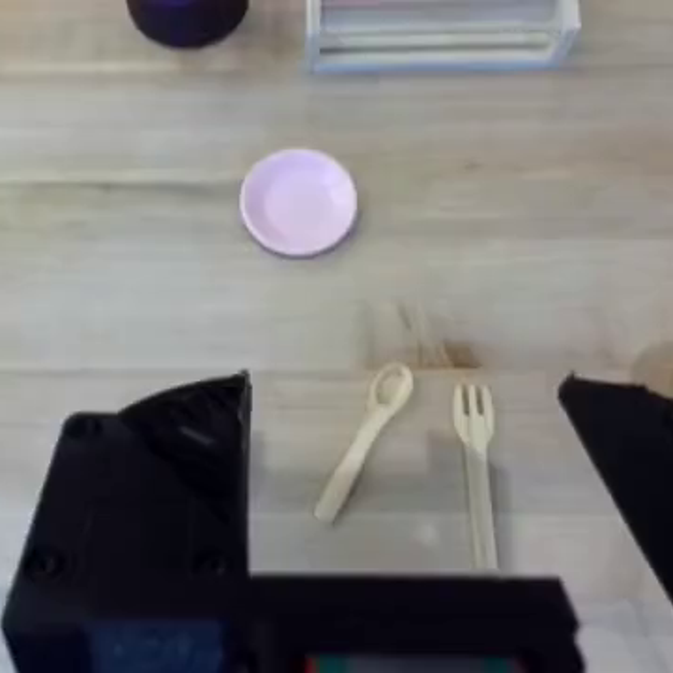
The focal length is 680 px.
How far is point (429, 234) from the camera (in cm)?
46.4
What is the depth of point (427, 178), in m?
0.475
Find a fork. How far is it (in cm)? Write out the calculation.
Position in the image: (473, 414)
Edge pixels: (473, 385), (475, 561)
Size in the image = sqrt((475 - 473)^2 + (561 - 385)^2) = 176 px
Actual size ≈ 10.8 cm
Depth = focal length * actual size / size in the image = 680 * 10.8 / 176 = 41.7 cm
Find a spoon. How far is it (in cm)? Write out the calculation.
Position in the image: (391, 389)
Edge pixels: (314, 514), (404, 366)
Size in the image = sqrt((404 - 314)^2 + (514 - 366)^2) = 173 px
Actual size ≈ 11.0 cm
Depth = focal length * actual size / size in the image = 680 * 11.0 / 173 = 43.2 cm
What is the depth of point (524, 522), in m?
0.416
